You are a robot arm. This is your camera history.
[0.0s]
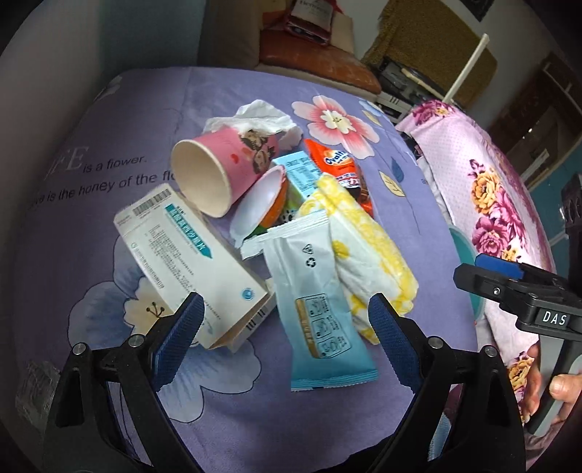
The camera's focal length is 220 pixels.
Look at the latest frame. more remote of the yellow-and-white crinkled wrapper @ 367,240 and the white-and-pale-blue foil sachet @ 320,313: yellow-and-white crinkled wrapper
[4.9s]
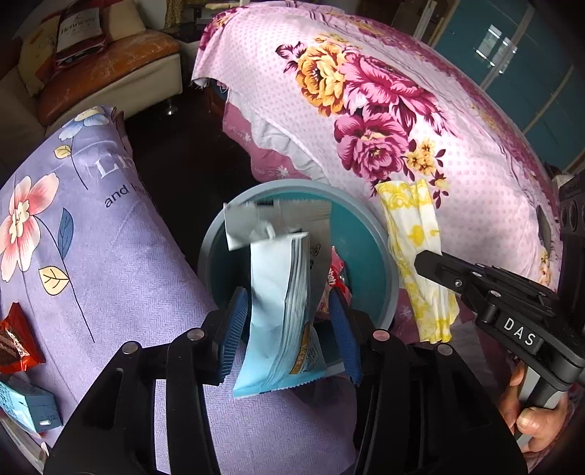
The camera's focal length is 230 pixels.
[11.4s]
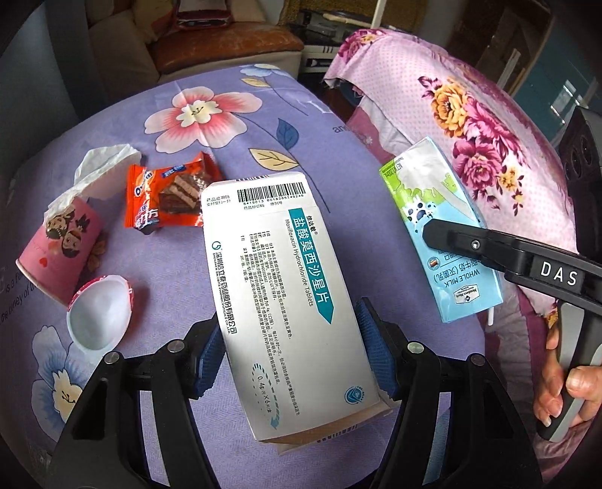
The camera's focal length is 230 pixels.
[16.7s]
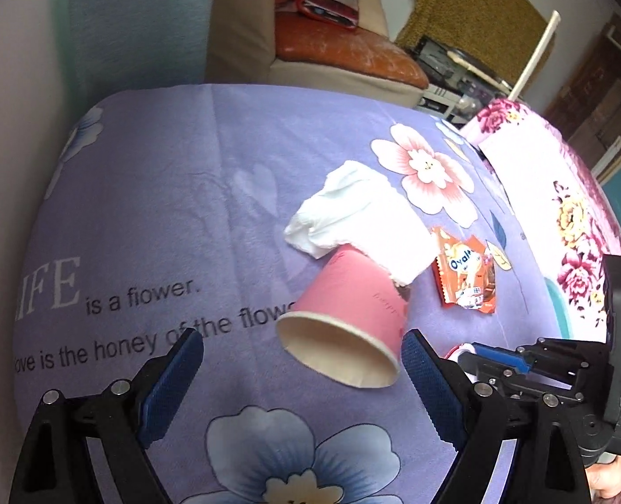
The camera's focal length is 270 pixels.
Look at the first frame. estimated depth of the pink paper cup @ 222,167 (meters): 0.147
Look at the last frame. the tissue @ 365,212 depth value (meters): 0.182
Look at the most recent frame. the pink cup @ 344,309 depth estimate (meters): 0.123
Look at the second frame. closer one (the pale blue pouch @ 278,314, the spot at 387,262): pale blue pouch @ 278,314
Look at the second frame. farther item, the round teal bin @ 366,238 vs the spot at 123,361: round teal bin @ 366,238
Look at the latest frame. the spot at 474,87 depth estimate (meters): 1.217
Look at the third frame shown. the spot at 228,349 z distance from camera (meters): 0.087
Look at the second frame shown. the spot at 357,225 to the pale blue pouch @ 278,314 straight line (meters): 0.221
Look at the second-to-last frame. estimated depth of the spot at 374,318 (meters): 0.095
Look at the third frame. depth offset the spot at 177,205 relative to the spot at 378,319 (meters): 0.070
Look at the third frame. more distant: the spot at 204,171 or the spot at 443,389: spot at 204,171
